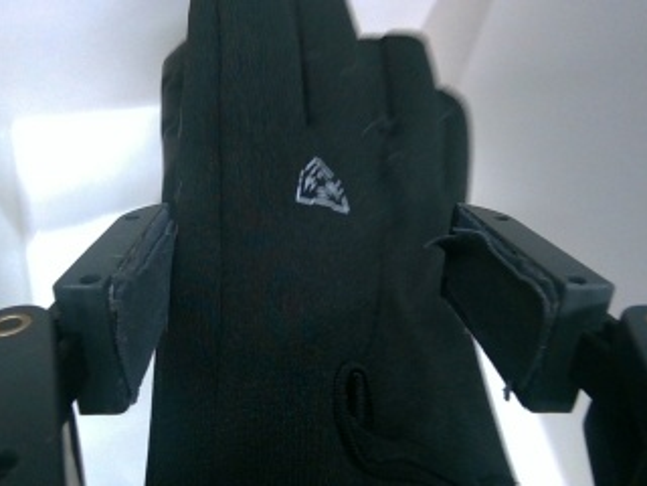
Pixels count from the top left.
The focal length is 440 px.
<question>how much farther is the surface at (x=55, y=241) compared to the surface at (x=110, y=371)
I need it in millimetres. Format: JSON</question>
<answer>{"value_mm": 119}</answer>
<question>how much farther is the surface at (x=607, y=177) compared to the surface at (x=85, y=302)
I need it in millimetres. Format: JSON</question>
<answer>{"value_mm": 199}</answer>
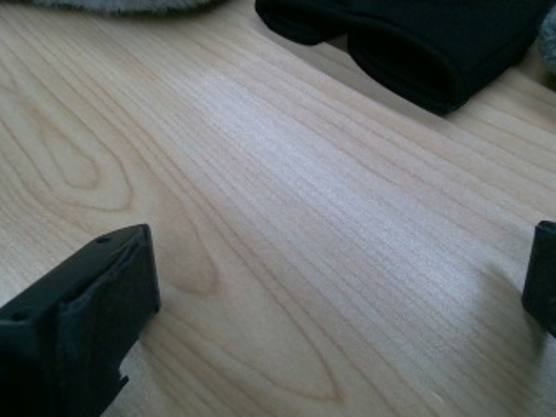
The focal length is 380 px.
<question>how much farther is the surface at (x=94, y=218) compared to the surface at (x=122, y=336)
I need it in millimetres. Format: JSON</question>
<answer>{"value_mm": 39}</answer>
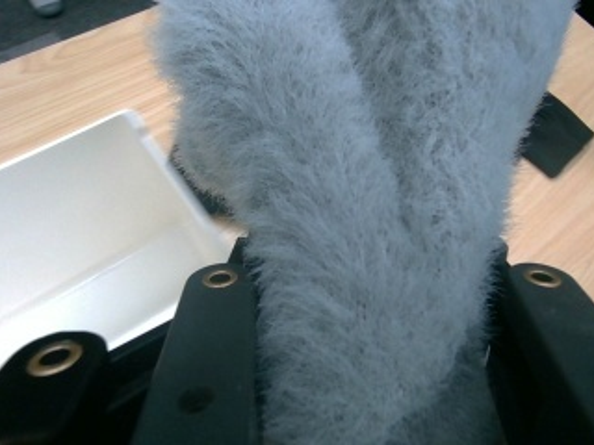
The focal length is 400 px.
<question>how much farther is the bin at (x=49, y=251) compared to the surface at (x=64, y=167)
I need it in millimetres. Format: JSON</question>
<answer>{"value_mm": 49}</answer>
